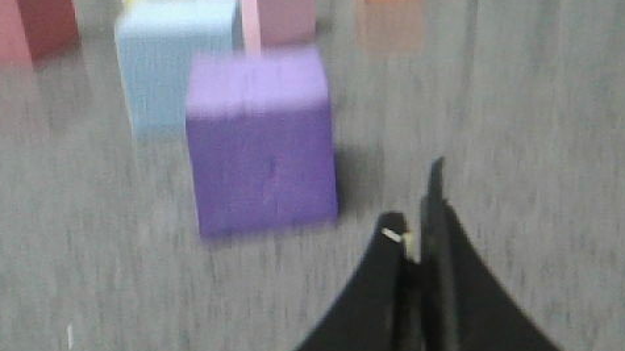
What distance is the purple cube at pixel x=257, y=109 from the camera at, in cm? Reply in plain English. The z-distance from the camera to the purple cube at pixel x=257, y=109 is 26.2 centimeters.
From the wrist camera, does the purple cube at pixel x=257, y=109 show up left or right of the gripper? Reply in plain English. To center on the purple cube at pixel x=257, y=109, the arm must translate left.
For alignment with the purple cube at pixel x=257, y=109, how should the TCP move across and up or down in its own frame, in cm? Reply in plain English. To center the purple cube at pixel x=257, y=109 on the tool axis, the gripper moves 6.4 centimeters to the left and 3.2 centimeters down.
